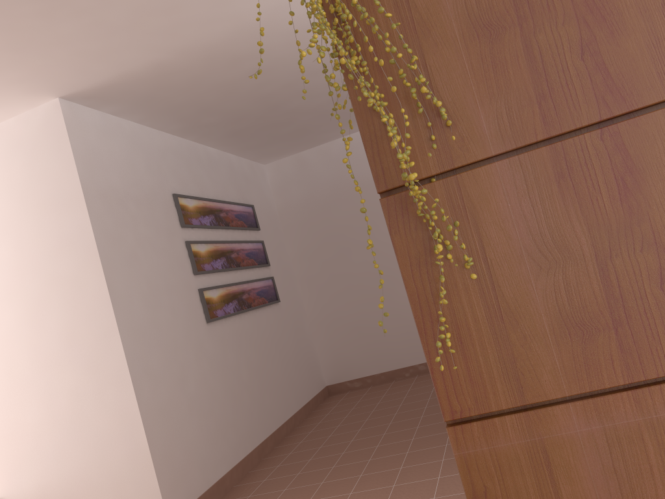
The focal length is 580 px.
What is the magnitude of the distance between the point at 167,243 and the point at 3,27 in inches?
66.8

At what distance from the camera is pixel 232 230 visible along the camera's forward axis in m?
4.87

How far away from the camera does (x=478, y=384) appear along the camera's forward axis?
3.10 feet

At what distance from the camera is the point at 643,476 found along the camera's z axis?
881mm

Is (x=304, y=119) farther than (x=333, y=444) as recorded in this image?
Yes

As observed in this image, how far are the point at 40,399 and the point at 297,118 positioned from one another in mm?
2841

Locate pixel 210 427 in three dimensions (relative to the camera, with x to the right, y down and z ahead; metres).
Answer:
(-0.79, 1.14, 3.70)

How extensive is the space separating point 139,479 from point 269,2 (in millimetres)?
2573

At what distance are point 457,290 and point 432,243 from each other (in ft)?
0.28

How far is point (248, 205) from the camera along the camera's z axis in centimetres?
531

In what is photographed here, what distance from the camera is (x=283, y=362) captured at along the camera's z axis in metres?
5.08

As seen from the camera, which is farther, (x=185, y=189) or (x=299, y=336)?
(x=299, y=336)

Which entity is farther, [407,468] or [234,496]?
[234,496]

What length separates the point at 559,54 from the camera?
903 mm

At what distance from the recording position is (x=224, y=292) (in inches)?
173

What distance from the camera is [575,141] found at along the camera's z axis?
899 millimetres

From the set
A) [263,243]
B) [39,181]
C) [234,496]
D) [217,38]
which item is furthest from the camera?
[263,243]

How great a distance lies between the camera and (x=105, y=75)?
311 cm

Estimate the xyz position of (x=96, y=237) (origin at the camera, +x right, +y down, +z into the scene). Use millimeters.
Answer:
(-1301, -66, 3173)

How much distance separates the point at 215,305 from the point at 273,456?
117 centimetres

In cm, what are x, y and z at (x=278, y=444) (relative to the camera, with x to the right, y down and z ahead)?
(-42, 152, 449)

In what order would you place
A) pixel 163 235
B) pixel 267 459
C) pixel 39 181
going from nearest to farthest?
1. pixel 39 181
2. pixel 163 235
3. pixel 267 459

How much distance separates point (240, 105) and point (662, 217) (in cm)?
361
